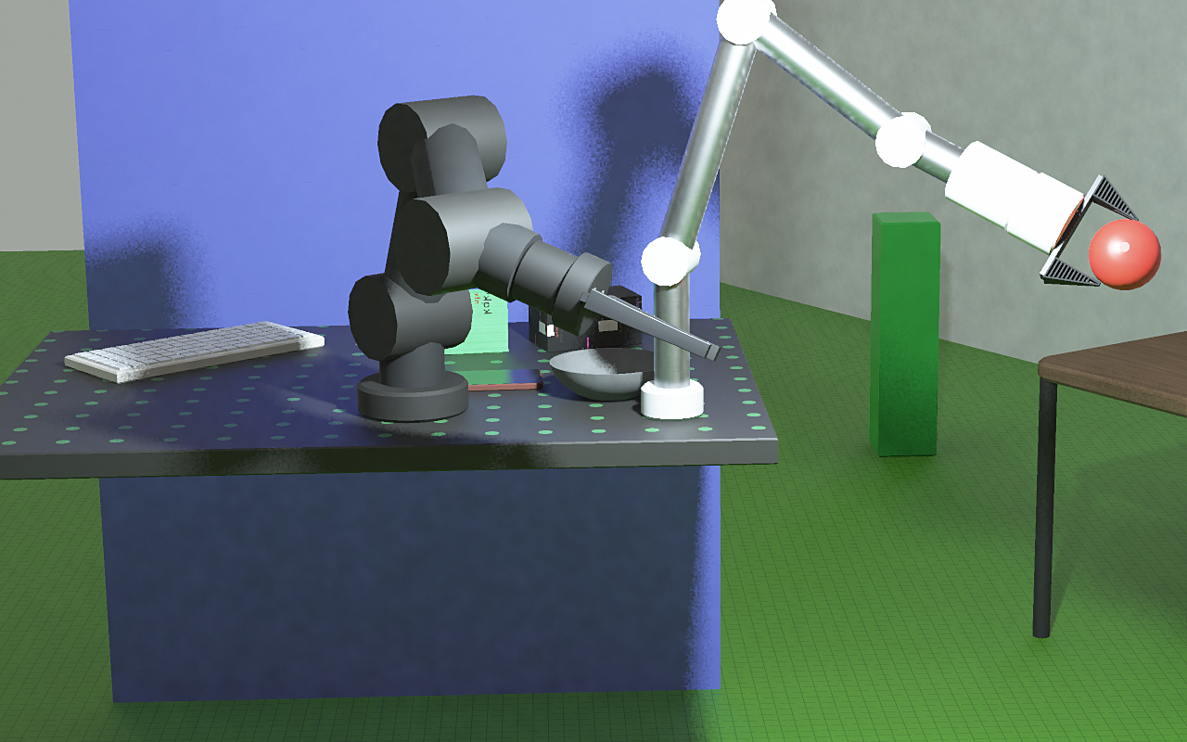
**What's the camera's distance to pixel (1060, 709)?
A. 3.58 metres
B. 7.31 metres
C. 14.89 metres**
A. 3.58 metres

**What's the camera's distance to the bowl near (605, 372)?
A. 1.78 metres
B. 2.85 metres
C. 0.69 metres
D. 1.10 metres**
B. 2.85 metres

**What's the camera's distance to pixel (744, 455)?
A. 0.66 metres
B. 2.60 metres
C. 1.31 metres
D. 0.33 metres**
B. 2.60 metres

